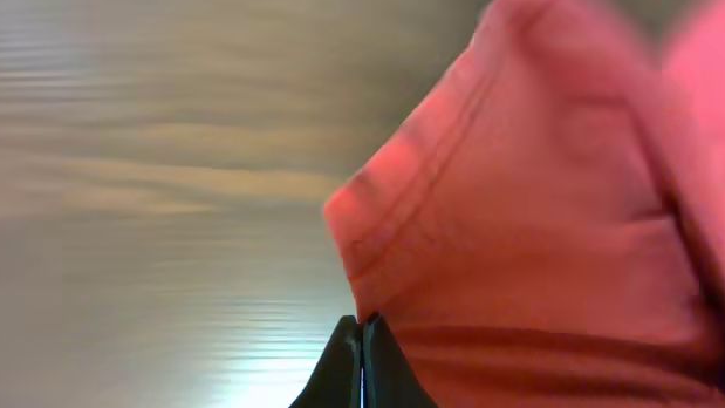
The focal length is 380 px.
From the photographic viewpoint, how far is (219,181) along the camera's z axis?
8.21 inches

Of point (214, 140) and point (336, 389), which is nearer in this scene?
point (336, 389)

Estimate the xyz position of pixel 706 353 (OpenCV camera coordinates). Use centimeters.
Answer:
(15.6, 6.8, 17.2)

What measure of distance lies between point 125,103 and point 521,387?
10.37 inches

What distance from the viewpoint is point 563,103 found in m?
0.195

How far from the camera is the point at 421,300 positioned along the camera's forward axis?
186 millimetres

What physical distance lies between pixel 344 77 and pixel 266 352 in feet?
0.495

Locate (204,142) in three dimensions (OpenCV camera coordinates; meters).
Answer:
(-0.089, -0.035, 0.213)

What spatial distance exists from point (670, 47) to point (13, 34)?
38.1 centimetres

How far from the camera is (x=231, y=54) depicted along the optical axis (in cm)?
21.9

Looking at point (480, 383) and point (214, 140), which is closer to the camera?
point (480, 383)

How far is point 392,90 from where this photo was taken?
204mm

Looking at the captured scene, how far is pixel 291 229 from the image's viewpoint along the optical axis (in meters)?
0.200

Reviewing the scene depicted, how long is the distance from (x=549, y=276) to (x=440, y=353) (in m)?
0.065

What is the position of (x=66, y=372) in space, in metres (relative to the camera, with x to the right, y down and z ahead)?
(-0.162, 0.092, 0.203)

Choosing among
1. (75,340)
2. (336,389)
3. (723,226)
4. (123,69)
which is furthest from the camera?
(123,69)

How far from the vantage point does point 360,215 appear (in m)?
0.196

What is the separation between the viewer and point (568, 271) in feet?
0.602

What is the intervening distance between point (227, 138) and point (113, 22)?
11.1cm

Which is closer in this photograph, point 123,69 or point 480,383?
point 480,383

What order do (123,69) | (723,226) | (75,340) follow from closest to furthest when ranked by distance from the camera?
(723,226) → (75,340) → (123,69)

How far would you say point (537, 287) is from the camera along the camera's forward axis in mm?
184

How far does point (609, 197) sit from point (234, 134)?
0.198 metres
